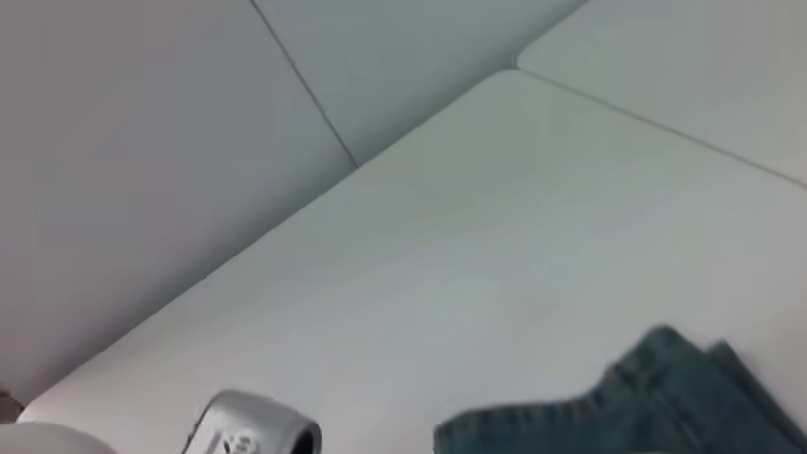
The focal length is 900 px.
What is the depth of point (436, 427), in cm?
56.9
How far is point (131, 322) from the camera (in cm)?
88.5
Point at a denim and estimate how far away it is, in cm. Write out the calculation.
Pixel: (681, 402)
Endpoints: (452, 419), (776, 404)
Size in pixels = sqrt((776 - 452)^2 + (419 - 404)^2) = 324 px
Real size ≈ 18.4 cm
Depth = focal length * real size / size in pixels = 900 * 18.4 / 324 = 51.1 cm
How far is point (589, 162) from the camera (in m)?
0.745
